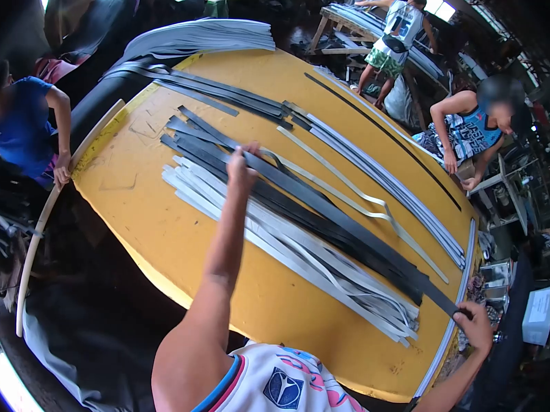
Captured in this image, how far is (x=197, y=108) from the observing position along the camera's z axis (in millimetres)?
739

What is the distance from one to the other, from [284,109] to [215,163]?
1.215 ft

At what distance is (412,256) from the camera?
69.3cm

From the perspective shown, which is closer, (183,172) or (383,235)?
(183,172)

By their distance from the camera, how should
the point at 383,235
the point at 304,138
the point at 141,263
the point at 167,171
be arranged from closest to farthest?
1. the point at 141,263
2. the point at 167,171
3. the point at 383,235
4. the point at 304,138

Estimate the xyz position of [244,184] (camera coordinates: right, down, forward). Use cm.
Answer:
(-7.0, -5.1, 48.7)

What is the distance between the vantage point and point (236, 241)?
1.466ft

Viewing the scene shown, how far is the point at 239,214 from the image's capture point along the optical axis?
0.467m

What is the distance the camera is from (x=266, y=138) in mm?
762

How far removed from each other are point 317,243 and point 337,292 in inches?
6.84

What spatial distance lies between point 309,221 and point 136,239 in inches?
22.49

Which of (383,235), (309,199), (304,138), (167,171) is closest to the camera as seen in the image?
(309,199)

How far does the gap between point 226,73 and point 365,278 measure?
40.59 inches

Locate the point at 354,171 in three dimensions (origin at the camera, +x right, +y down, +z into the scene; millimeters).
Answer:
(317, -138, 792)

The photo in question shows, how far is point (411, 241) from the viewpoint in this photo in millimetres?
736

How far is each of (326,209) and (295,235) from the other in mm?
197

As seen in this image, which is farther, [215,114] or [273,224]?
[215,114]

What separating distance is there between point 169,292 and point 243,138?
1.930 ft

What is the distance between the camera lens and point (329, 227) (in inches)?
27.15

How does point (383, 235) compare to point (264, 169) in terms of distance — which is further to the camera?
point (383, 235)

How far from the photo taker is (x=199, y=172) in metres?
0.659

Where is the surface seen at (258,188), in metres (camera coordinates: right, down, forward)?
(-0.055, -0.058, 0.695)

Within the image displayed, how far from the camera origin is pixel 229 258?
1.384 ft
